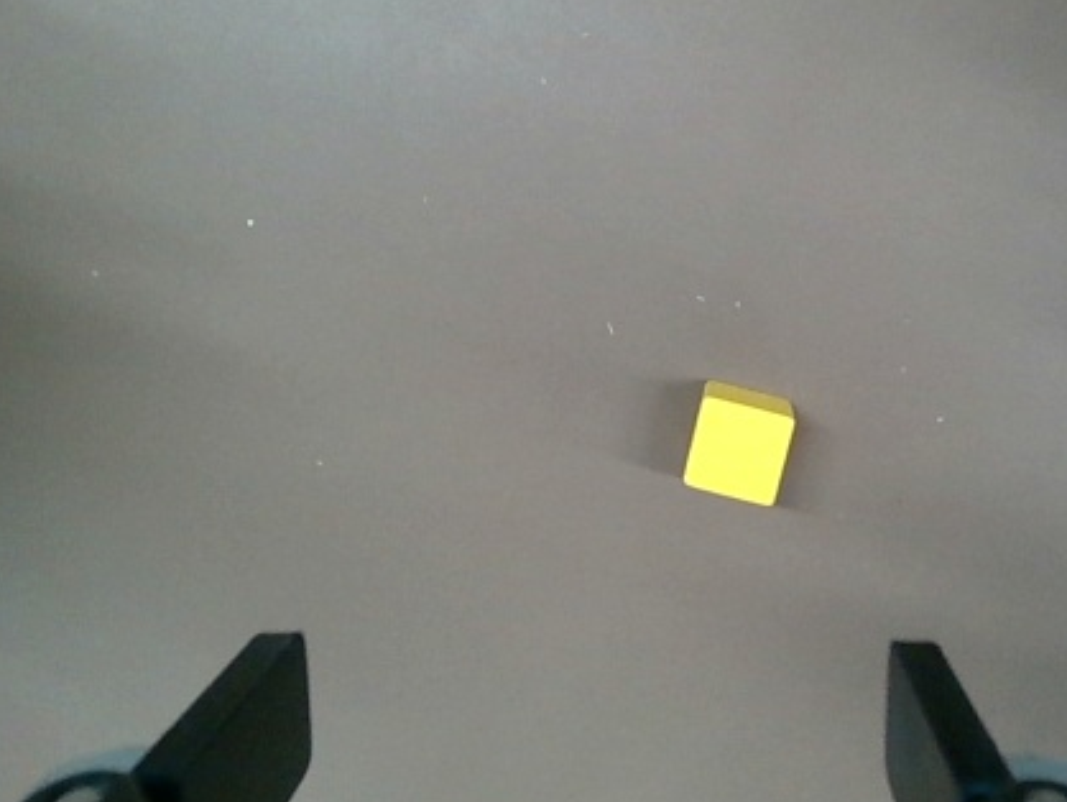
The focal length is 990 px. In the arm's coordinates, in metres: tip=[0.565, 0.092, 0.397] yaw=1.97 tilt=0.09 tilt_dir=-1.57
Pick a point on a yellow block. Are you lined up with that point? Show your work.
Yellow block: at (744, 427)
Spot straight below the gripper: (708, 353)
Offset right in the picture ≈ 0.020 m
Offset up in the picture ≈ -0.035 m
Picture right, in the arm's axes = (cos(yaw), sin(yaw)) = (cos(1.97), sin(1.97)) = (-0.389, 0.921)
Picture up, in the arm's axes = (-sin(yaw), cos(yaw)) = (-0.921, -0.389)
Move = offset right · picture right + offset up · picture up = 0.020 · (-0.389, 0.921) + (-0.035) · (-0.921, -0.389) = (0.024, 0.032) m
Target = tip + move = (0.565, 0.092) + (0.024, 0.032) = (0.589, 0.124) m
Length of the move = √(0.024² + 0.032²) = 0.040 m
Lined up (within 0.02 m)? 0.040 ≥ 0.02, so no
